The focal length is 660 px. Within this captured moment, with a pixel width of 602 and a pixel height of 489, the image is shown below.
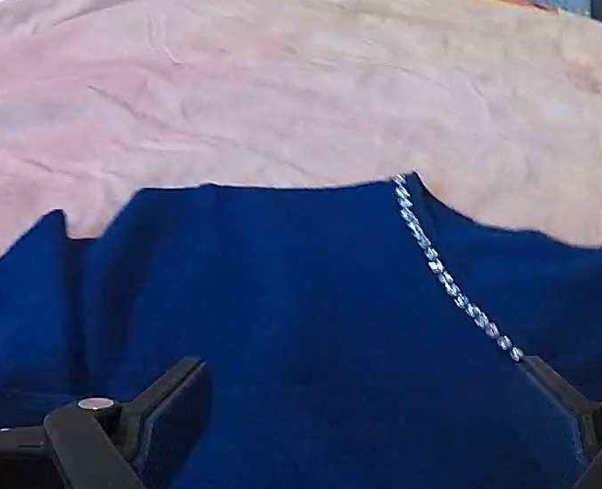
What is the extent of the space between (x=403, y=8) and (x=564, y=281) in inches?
13.28

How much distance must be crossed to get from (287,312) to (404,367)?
0.05 metres

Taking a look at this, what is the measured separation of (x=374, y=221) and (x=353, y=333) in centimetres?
6.5

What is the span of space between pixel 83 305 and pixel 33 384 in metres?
0.04

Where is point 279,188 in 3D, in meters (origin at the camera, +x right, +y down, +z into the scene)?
(-0.010, -0.025, 0.299)

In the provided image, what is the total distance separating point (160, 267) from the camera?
0.25 m

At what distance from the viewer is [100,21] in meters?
0.45

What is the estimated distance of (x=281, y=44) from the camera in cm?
43.1

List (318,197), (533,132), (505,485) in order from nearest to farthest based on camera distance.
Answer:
(505,485), (318,197), (533,132)

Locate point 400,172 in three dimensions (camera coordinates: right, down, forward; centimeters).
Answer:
(4.9, -3.6, 32.5)

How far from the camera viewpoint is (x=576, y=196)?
0.32 meters

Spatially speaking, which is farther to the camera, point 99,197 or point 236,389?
point 99,197

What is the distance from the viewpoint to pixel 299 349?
22.5 centimetres

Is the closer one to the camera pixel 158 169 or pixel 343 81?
pixel 158 169

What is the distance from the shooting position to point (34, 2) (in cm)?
48.1

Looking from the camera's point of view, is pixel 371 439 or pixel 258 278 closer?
pixel 371 439

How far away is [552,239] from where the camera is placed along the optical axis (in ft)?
0.94

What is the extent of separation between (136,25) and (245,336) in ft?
0.99

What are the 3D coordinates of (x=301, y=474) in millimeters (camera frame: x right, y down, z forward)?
(-1, 67, 185)

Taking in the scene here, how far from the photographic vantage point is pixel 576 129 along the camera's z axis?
1.214ft

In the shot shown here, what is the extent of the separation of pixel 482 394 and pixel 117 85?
270 millimetres

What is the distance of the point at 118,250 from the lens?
256mm

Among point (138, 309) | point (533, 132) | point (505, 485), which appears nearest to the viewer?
point (505, 485)
